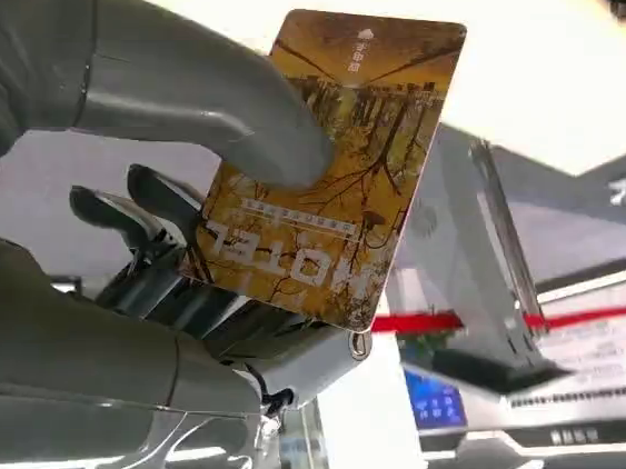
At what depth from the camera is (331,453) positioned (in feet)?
10.271

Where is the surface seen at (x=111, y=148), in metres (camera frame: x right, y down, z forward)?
(-0.747, -0.320, 1.805)

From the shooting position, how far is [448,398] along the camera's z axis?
831.3 centimetres

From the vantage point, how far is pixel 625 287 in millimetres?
6527

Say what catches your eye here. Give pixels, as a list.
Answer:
- card (326, 171)

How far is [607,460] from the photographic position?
6.431 m

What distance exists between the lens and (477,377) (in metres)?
1.191

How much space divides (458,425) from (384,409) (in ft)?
17.584

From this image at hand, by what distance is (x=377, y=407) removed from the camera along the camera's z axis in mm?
3534

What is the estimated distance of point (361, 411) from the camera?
342.3 centimetres

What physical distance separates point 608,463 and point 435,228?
6.968 meters

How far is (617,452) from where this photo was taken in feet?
20.833

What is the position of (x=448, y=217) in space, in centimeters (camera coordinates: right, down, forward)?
(40.8, -5.2, 143.7)

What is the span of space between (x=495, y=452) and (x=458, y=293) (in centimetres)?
742.2
